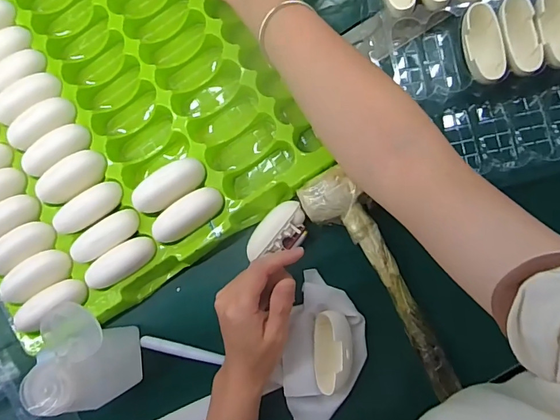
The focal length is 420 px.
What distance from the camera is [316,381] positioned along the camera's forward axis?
1.213 ft

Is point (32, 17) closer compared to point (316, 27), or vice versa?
point (316, 27)

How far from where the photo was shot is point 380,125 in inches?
12.35

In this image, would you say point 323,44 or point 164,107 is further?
point 164,107

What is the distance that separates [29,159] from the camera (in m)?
0.40

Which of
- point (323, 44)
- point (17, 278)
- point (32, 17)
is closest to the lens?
point (323, 44)

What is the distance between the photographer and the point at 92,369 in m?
0.32

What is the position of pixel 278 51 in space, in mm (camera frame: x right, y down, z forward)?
(-1, -136, 365)

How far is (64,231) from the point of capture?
0.40 m

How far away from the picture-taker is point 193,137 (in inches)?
15.81

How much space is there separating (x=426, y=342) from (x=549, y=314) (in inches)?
6.81

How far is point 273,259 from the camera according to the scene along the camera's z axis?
0.33 m

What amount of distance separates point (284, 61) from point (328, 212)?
13.5 cm

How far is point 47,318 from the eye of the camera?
1.031 ft

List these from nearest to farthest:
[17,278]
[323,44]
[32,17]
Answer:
[323,44] → [17,278] → [32,17]

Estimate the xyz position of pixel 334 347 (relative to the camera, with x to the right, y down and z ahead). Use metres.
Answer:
(0.046, 0.117, 0.359)

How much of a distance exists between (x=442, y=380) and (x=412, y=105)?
230 mm

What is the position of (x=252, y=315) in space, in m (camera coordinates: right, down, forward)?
(-0.021, 0.081, 0.326)

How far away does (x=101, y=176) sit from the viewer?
16.01 inches

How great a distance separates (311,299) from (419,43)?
0.843 feet

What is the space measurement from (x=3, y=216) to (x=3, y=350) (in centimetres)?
13.4

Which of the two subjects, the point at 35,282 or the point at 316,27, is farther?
the point at 35,282

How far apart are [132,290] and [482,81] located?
0.37 meters
